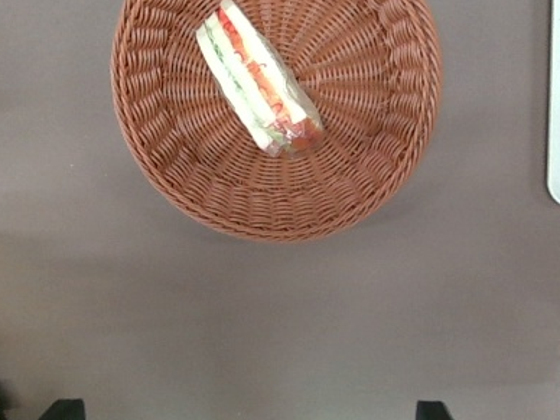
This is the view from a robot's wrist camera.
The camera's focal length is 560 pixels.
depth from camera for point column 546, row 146 56.1 centimeters.
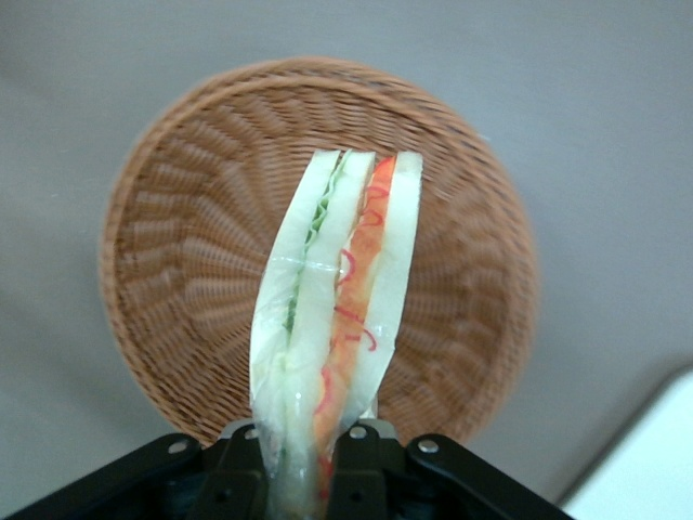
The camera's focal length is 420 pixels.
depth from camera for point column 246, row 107 26.7 centimeters.
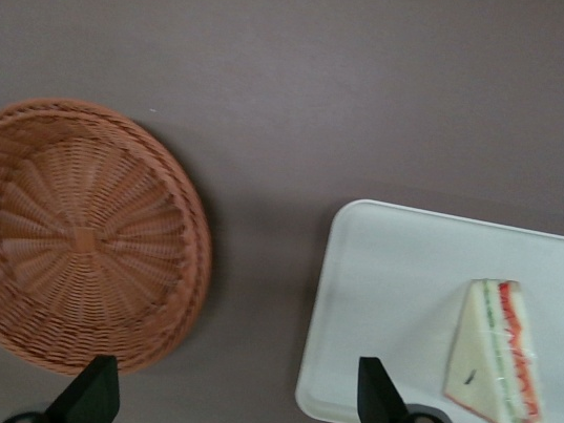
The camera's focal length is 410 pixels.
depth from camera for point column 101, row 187 43.4 centimeters.
